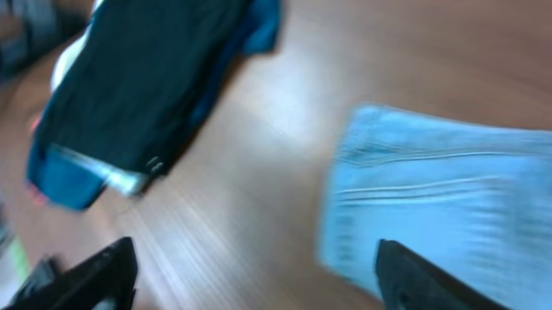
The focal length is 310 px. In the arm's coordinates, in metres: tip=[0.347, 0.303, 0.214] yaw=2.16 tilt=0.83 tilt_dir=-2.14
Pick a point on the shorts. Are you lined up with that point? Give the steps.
Shorts: at (457, 207)
Where the gripper would land, going straight down: (359, 244)
Offset right in the picture ≈ 0.084 m
Offset up in the picture ≈ 0.030 m
Picture right, in the arm's axes = (cos(yaw), sin(yaw)) = (cos(2.16), sin(2.16)) = (-0.556, 0.831)
Picture up, in the arm's axes = (-sin(yaw), cos(yaw)) = (-0.831, -0.556)
Move = offset right × picture right + offset up × picture up = 0.084 × (-0.556, 0.831) + 0.030 × (-0.831, -0.556) = (-0.072, 0.053) m
Goal = tip + move = (0.347, 0.303) + (-0.072, 0.053) = (0.275, 0.356) m
Length of the move = √((-0.072)² + 0.053²) = 0.089 m
Lined up (within 0.02 m)? 0.089 ≥ 0.02, so no
